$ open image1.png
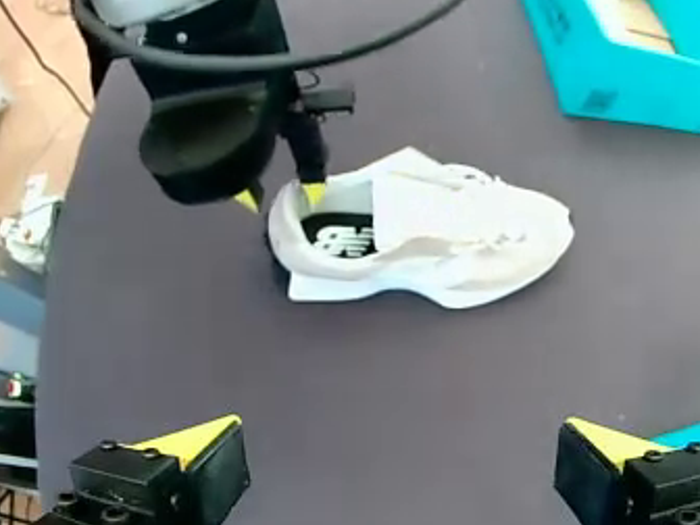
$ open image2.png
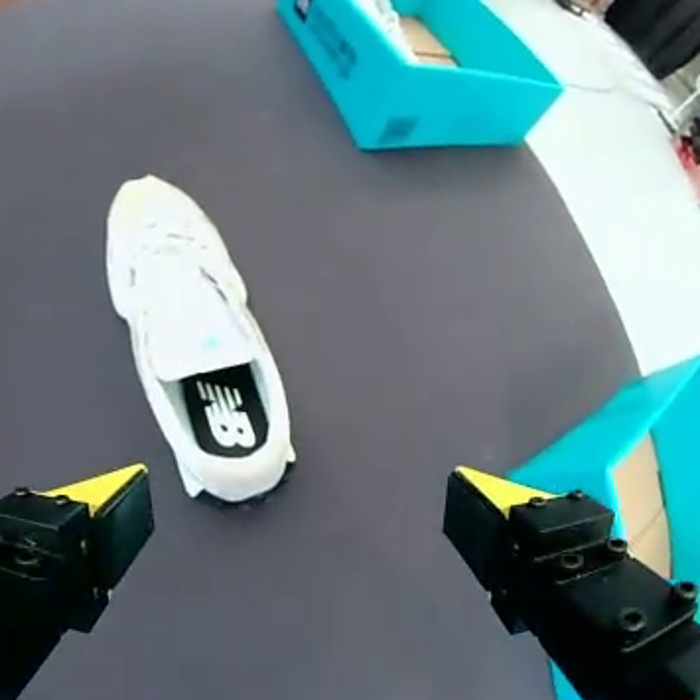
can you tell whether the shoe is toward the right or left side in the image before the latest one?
right

